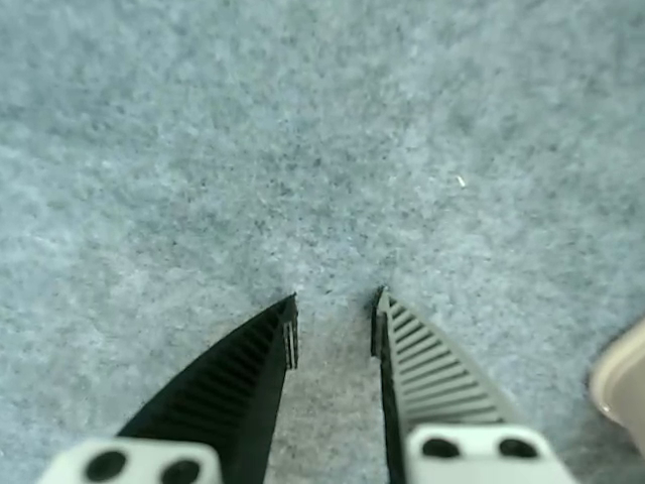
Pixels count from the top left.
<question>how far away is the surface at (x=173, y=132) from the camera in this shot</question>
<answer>3.9 inches</answer>
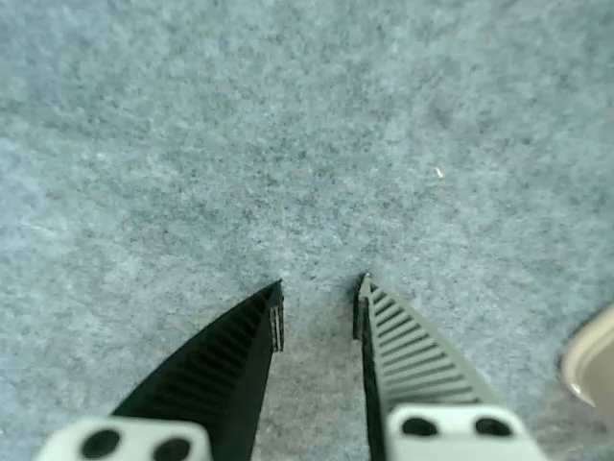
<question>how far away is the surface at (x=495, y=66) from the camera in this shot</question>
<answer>3.6 inches</answer>
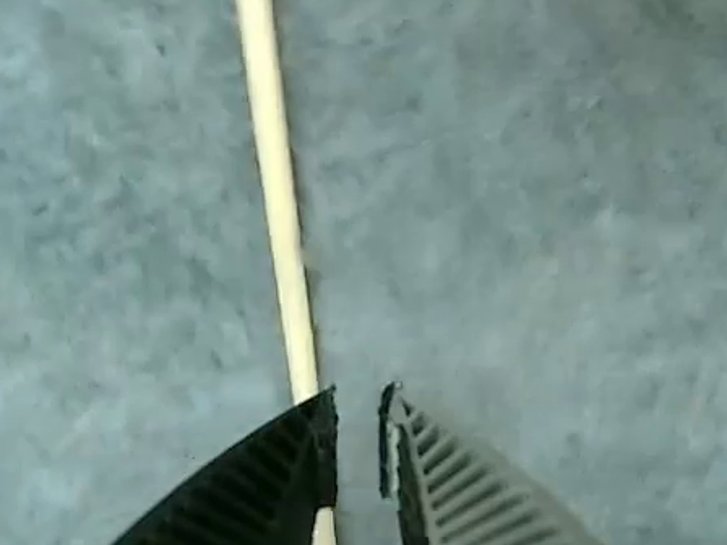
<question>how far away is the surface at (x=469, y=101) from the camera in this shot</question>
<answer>5.5 inches</answer>
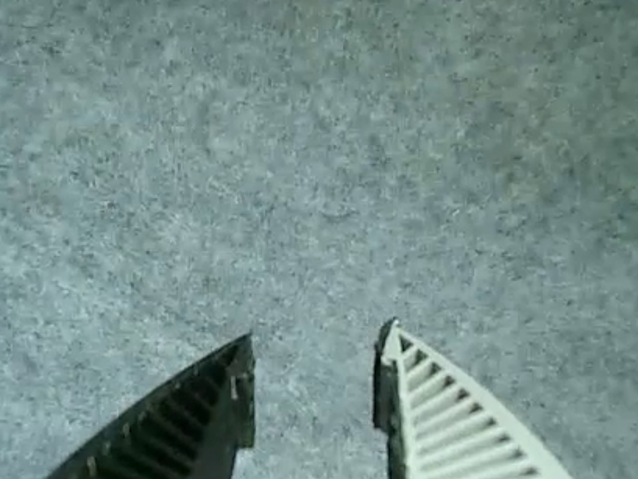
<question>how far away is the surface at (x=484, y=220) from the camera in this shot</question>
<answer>9.7 inches</answer>
